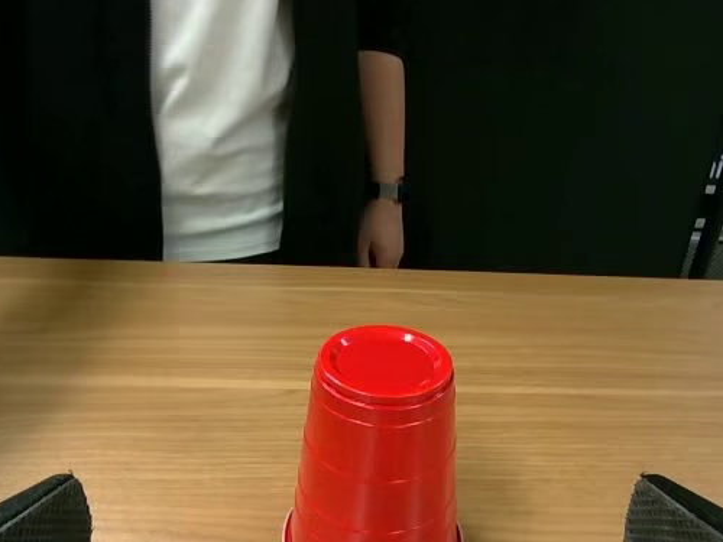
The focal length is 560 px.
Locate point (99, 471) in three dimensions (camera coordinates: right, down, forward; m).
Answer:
(-0.161, 0.124, 0.335)

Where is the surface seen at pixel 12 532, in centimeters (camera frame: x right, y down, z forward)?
(-4.7, 3.6, 7.3)

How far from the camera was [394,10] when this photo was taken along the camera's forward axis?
67.7cm

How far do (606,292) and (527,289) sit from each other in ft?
0.287

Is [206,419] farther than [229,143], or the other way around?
[229,143]

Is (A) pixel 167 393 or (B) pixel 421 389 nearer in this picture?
(B) pixel 421 389

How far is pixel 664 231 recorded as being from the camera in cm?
91.0

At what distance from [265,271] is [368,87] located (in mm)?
259

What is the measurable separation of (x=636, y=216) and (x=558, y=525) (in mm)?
702

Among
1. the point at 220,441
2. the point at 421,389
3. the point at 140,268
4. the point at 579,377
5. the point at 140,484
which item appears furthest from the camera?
the point at 140,268

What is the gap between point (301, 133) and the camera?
0.661 m

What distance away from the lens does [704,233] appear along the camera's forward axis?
112.7 cm

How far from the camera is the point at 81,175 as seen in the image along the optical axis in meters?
0.643

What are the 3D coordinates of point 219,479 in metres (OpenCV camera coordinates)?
(-0.087, 0.127, 0.334)

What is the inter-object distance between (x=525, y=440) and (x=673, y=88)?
2.217 ft

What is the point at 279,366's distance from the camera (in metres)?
0.453

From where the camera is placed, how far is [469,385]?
43.8cm

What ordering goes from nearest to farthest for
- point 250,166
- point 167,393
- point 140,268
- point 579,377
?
point 167,393 → point 579,377 → point 140,268 → point 250,166

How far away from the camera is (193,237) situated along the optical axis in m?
0.678

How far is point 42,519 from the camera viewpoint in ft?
0.262

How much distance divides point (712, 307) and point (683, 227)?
1.229 feet

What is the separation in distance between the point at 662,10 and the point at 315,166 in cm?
53.4

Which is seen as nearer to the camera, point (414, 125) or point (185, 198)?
point (185, 198)
